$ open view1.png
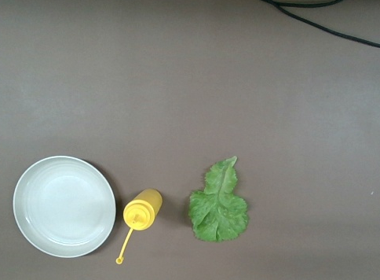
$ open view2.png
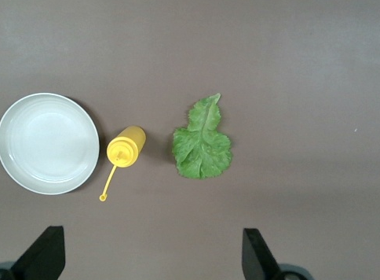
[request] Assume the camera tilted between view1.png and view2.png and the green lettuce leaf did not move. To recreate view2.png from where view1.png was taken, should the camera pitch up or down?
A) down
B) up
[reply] A
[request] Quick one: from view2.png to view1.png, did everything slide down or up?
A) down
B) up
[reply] A
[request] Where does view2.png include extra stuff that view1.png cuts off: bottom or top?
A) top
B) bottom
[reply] B
